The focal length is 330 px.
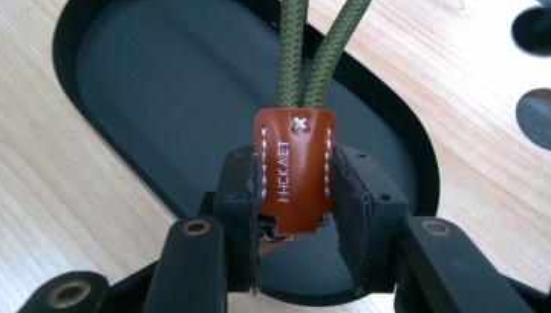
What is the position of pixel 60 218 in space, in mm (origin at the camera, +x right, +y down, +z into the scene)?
(-150, 43, 227)

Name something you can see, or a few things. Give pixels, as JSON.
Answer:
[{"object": "doubled green cord", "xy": [326, 57]}]

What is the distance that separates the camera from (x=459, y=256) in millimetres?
62

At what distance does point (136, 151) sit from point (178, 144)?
0.100ft

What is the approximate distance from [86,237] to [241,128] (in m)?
0.130

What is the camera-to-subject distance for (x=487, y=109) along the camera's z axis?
24.8 cm

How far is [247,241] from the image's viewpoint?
7.6 cm

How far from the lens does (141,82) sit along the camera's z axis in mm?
255

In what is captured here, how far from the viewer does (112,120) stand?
24.6 cm

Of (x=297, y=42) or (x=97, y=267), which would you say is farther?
(x=97, y=267)

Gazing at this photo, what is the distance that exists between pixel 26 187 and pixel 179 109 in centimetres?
12.2

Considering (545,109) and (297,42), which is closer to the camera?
(297,42)

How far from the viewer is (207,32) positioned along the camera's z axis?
0.266 meters

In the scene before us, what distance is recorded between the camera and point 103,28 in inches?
10.55

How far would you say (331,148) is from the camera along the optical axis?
10.2 centimetres

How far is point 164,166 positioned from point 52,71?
0.124m

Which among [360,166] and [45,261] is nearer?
[360,166]

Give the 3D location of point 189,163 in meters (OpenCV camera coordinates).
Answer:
(-0.062, 0.005, 0.237)
